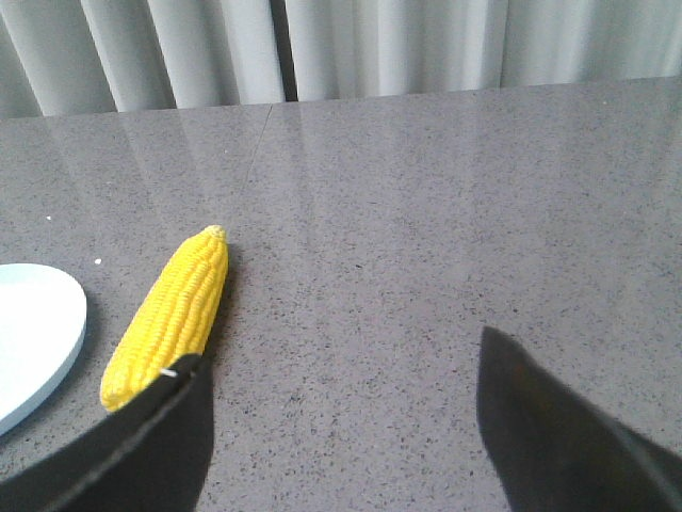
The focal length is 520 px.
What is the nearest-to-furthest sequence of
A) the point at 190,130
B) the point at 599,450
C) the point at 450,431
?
the point at 599,450 → the point at 450,431 → the point at 190,130

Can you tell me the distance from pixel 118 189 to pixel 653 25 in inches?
26.17

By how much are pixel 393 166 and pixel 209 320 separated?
280mm

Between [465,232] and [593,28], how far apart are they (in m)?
0.383

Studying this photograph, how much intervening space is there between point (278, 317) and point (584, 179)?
1.064ft

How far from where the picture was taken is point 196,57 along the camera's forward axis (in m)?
0.712

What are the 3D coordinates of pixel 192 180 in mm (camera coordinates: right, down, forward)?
(-158, -68, 570)

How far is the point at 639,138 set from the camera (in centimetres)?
56.0

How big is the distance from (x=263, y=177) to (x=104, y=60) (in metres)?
0.319

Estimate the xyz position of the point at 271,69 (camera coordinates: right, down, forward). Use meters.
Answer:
(-0.089, -0.234, 0.709)

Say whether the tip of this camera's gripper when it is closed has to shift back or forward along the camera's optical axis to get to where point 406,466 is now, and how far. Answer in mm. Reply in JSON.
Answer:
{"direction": "forward", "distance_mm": 176}

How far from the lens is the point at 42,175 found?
60.8 cm

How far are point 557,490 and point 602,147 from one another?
1.797 feet

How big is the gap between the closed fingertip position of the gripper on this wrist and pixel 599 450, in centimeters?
5.5

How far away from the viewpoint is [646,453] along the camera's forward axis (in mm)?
71

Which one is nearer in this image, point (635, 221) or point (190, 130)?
point (635, 221)

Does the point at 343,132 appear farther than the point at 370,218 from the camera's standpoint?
Yes

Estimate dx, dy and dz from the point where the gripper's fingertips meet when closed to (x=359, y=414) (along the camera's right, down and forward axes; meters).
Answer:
(0.010, 0.072, 0.204)

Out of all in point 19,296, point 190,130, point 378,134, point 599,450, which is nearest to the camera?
point 599,450

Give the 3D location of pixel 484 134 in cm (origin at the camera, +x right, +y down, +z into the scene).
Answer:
(16.6, -12.3, 59.6)

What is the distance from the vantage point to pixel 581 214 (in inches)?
18.19

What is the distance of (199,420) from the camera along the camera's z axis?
0.105 m

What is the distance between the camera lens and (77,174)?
0.603 meters

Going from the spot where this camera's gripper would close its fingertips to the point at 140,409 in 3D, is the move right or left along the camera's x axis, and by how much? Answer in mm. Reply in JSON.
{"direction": "left", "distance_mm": 36}

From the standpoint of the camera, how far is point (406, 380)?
1.109 ft

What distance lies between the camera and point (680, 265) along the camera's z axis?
40.1 cm
